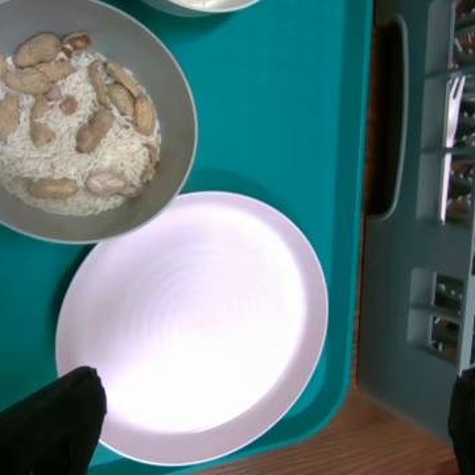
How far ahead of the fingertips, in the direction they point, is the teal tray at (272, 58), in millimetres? roughly 257 mm
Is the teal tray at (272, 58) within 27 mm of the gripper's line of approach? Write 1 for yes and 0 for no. 0
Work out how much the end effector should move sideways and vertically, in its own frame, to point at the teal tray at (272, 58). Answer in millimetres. 4 mm left, 54 mm up
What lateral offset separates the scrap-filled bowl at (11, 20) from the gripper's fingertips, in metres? 0.125 m left
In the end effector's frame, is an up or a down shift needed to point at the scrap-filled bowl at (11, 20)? up
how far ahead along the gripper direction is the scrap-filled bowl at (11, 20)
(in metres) roughly 0.154 m
